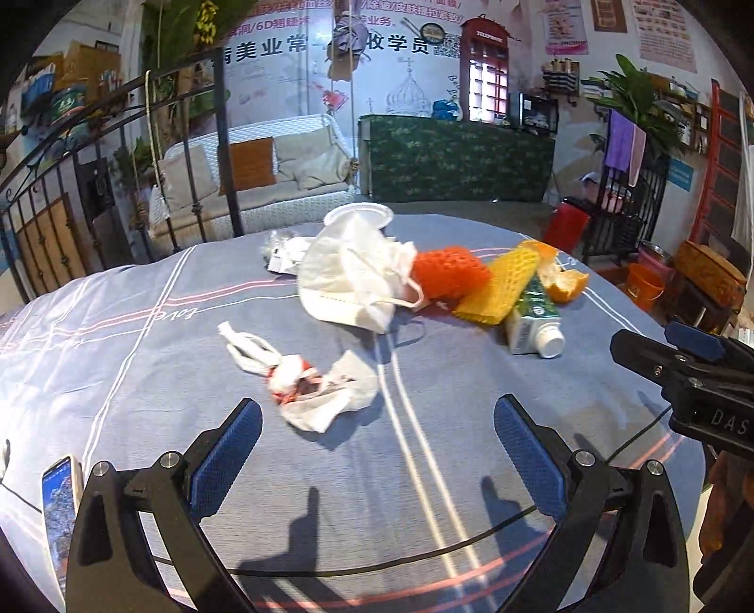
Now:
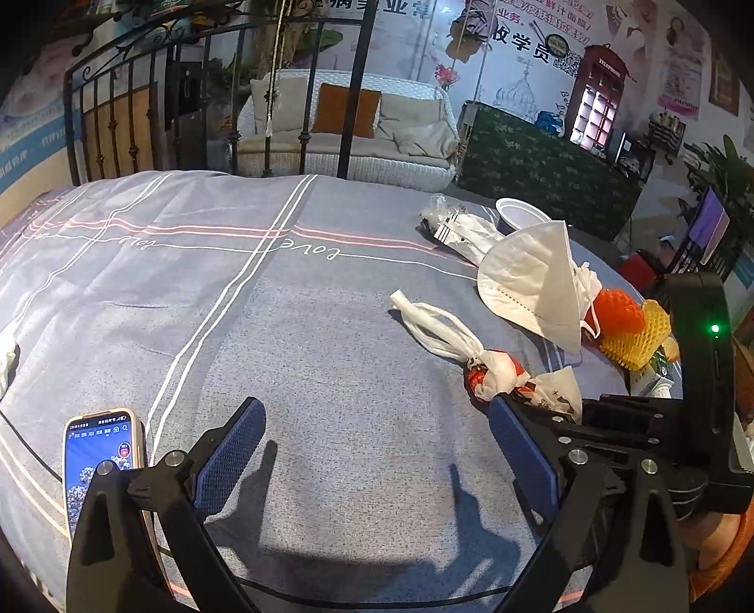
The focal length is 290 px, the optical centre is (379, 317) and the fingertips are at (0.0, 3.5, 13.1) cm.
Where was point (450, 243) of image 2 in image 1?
[285, 269]
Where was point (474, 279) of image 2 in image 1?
[303, 294]
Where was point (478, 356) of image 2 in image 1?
[271, 363]
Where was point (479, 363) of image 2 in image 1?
[270, 371]
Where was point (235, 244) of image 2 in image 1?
[132, 327]
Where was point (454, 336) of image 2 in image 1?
[258, 353]
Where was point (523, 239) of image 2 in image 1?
[324, 243]
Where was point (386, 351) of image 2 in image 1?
[213, 377]
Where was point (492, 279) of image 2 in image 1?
[312, 289]
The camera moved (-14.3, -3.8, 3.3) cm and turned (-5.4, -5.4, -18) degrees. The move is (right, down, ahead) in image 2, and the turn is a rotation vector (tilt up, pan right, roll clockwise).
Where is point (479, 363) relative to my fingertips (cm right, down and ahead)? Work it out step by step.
In image 1: (270, 371)
Lens distortion: small
With the camera's turn undone = (270, 371) rotated by (5.4, 5.4, 18) degrees = (294, 312)
Parallax in x = 294 - 479 = -185 px
Pixels from centre = 294 - 379 = -85 px
Depth = (focal length * move right - pixels from centre * move ahead) / parallax = (290 * (-14.3) - (-85) * 3.3) / (-185) = (-4147 - (-280.5)) / (-185) = -3866.5 / (-185) = 20.9 cm
Right of the camera ~ 7.6 cm
Down from the camera ~ 3.5 cm
Offset = (right, down, depth) - fingertips = (7.6, 3.5, 20.9) - (0.0, 3.5, 13.1) = (7.6, 0.0, 7.8) cm
Between the fingers? no
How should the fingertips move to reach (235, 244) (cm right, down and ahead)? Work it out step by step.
In image 1: (132, 327)
Lens distortion: too large to triangulate
Depth ~ 28.4 cm
Right of the camera ~ -15.8 cm
Down from the camera ~ -8.0 cm
Offset = (right, down, depth) - fingertips = (-15.8, -8.0, 28.4) - (0.0, 3.5, 13.1) = (-15.8, -11.5, 15.3) cm
Between the fingers? no
